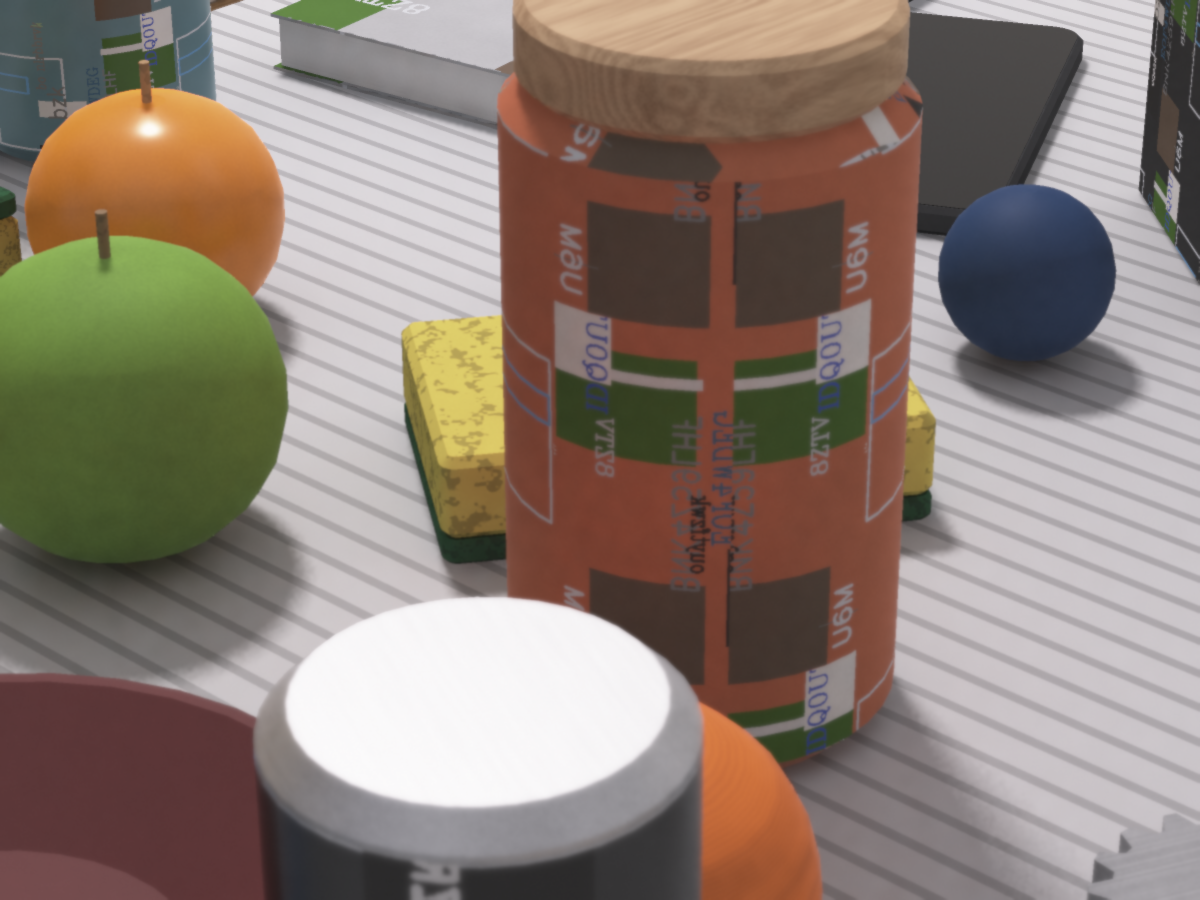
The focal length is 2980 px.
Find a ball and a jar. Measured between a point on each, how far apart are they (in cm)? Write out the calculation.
Ball: at (1026, 272), depth ~ 70.2 cm
Jar: at (714, 340), depth ~ 52.0 cm
Gap across the image ~ 8.4 cm
Depth gap = 70.2 - 52.0 = 18.2 cm
Straight-line distance = sqrt(gap across the image**2 + depth gap**2) = sqrt(8.4**2 + 18.2**2) = 20.0 cm
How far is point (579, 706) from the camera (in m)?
0.348
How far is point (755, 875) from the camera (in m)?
0.460
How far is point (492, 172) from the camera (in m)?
0.835
